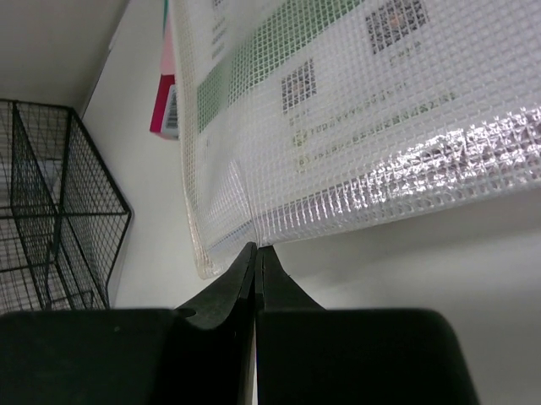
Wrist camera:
which of point (319, 126) and point (250, 138) does the camera see from farther away
[A] point (250, 138)
[B] point (319, 126)
A
Depth reading at point (477, 313)?
[A] 37.0 centimetres
[B] 16.1 centimetres
[C] 24.4 centimetres
[D] 10.6 centimetres
B
Give the 3D distance separating point (98, 226) and point (477, 313).
[A] 108.0 centimetres
[B] 54.4 centimetres
B
Tell me how far into the scene point (488, 35) sits, measured from the camera.
[A] 5.6 centimetres
[B] 9.9 centimetres
B
Measured from the camera, is point (451, 319) farther than point (98, 226)?
[A] No
[B] Yes
A
How far away does point (154, 24) sit from the point where this was shot?
[A] 35.8 centimetres
[B] 132.1 centimetres
[C] 68.7 centimetres
[D] 253.7 centimetres
A
I need the actual distance from point (451, 319) to point (250, 138), not the on-screen one.
[A] 13.7 centimetres
[B] 5.0 centimetres
[C] 3.0 centimetres
[D] 8.3 centimetres
A
